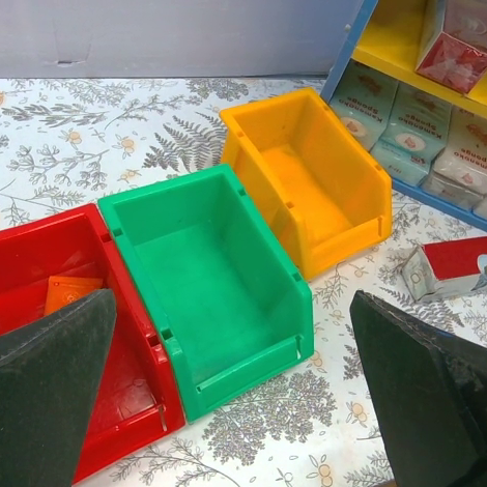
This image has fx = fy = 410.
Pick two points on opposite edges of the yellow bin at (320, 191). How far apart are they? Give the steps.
True size: about 18.2 cm
Opposite edges: (258, 102), (362, 248)
Size in the image = sqrt((362 - 258)^2 + (248 - 102)^2) = 179 px
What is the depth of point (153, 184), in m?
0.339
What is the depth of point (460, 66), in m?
0.359
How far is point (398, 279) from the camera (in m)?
0.440
